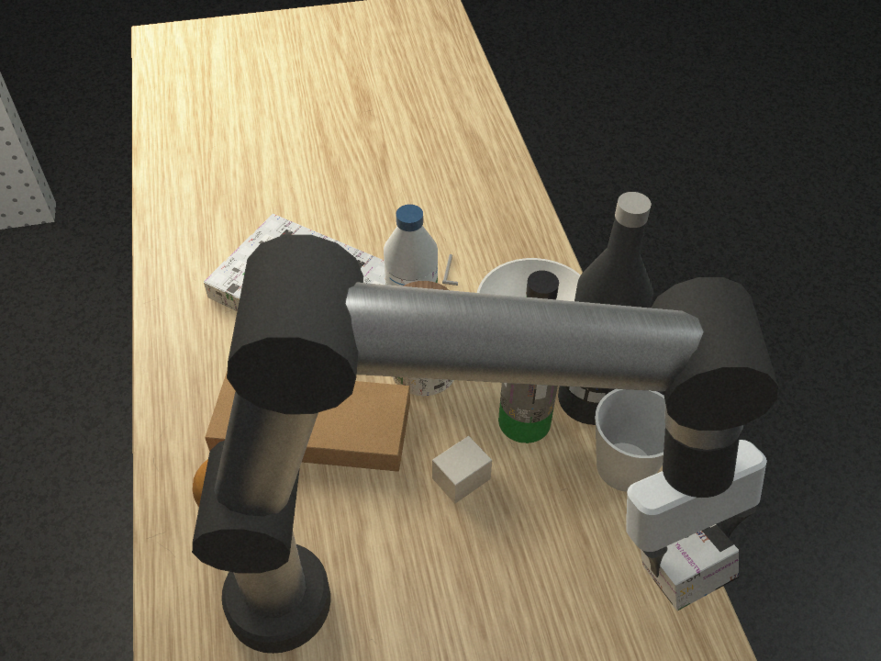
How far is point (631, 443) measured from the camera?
1003 millimetres

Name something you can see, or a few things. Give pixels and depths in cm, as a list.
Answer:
- box [696, 566]: 78.2 cm

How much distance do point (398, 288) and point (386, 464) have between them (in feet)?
1.432

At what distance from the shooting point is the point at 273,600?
813 millimetres

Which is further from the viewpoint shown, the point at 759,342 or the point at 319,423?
the point at 319,423

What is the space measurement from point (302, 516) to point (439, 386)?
21.3 cm

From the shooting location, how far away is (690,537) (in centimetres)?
80.4

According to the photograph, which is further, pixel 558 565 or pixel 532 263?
pixel 532 263

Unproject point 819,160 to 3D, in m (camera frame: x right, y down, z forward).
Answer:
(1.118, -0.502, 2.657)

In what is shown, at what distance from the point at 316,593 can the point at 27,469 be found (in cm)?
135.6

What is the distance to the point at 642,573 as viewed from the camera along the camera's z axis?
0.909 metres

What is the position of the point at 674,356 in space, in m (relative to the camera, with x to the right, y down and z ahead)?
(0.160, 0.018, 0.618)

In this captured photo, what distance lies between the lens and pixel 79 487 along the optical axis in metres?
1.937

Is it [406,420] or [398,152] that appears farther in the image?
[398,152]

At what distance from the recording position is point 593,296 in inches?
34.86

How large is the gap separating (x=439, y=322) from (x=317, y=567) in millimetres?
406

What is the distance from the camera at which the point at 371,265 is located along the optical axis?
1.145 meters

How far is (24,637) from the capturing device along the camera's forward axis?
172.4 cm
